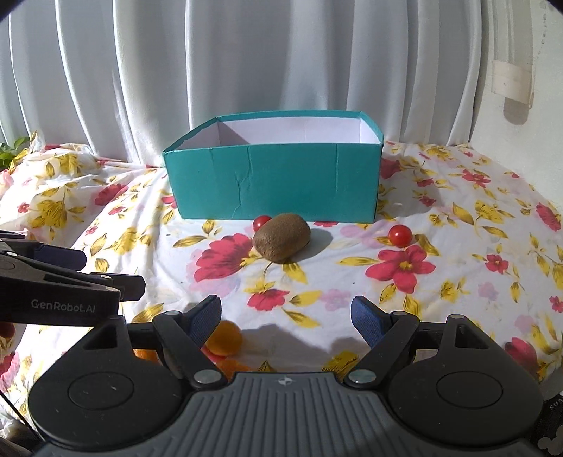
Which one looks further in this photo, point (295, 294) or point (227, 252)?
point (227, 252)

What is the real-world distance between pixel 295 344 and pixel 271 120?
406 mm

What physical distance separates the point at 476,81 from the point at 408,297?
626 millimetres

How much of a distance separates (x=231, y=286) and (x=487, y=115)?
0.73 meters

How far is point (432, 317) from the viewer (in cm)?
21.5

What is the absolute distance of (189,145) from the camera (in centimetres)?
39.6

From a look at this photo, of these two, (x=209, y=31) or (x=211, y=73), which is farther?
(x=211, y=73)

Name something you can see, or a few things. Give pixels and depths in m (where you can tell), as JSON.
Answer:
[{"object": "box", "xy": [274, 183], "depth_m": 0.322}, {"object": "orange", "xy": [225, 338], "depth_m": 0.196}, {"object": "white curtain", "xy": [246, 63], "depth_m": 0.455}, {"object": "pipe", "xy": [510, 81]}]

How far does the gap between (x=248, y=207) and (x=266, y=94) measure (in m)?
0.31

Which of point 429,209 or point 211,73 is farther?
point 211,73

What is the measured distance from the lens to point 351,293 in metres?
0.25

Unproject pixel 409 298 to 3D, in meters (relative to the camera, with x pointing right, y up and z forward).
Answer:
(0.125, -0.061, 0.237)

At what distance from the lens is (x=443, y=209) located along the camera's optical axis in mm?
354

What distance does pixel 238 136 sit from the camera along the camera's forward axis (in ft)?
1.62

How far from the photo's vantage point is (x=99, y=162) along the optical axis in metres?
0.53

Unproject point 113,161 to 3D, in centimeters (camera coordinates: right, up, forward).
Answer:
(-43.4, 19.3, 54.6)

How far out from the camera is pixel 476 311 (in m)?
0.21

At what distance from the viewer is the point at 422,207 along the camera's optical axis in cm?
36.1
